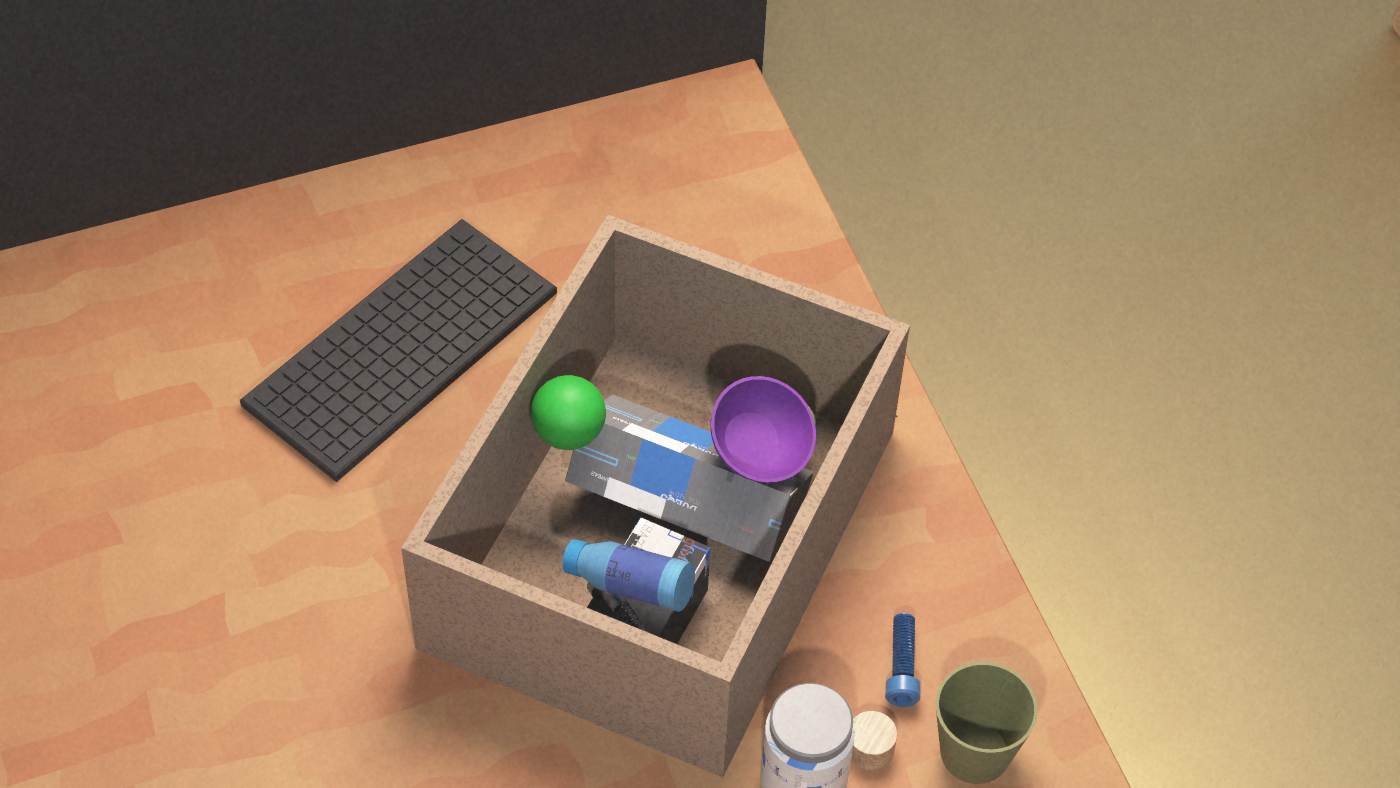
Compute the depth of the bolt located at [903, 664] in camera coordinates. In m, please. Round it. Maybe 2.1 meters.
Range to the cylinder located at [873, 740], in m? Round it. 2.1 meters, roughly.
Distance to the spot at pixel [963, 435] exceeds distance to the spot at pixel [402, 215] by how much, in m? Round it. That's about 0.7 meters.
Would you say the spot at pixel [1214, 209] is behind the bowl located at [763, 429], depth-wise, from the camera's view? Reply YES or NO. YES
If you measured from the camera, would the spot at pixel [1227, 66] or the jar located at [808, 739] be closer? The nearer one is the jar located at [808, 739].
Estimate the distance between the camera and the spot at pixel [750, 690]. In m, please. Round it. Approximately 2.1 meters.
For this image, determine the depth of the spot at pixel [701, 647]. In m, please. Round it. That's 2.2 meters.
